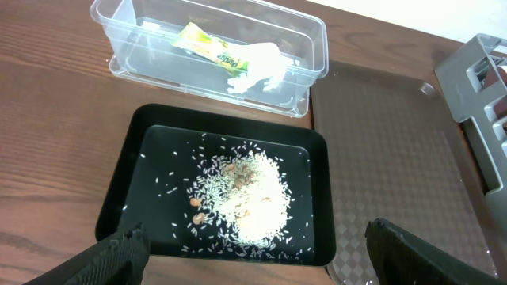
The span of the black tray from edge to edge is 18.6cm.
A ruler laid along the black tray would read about 27.8cm.
